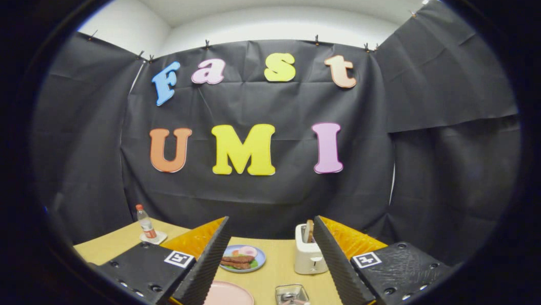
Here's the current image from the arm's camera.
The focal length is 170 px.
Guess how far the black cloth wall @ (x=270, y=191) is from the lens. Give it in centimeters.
Depth: 83.9 centimeters.
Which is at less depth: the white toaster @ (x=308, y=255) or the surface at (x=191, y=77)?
That would be the white toaster @ (x=308, y=255).
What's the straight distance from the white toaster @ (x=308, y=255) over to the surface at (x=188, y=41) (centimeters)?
173.8 centimeters
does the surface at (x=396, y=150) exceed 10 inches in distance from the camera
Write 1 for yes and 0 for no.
1
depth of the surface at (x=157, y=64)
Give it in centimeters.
It's 91.0 centimeters away.
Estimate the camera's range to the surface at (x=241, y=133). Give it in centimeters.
Its depth is about 87.4 centimeters.
